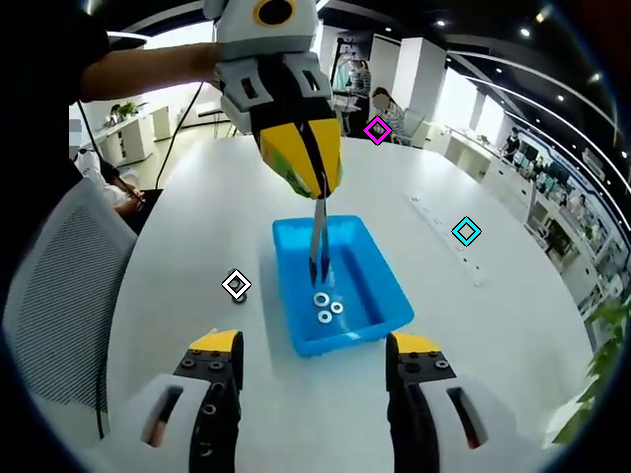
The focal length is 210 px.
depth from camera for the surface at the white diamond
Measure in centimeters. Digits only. 24.6
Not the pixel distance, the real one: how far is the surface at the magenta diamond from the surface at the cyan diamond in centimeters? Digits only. 197.1
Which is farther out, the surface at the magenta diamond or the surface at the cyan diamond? surface at the magenta diamond
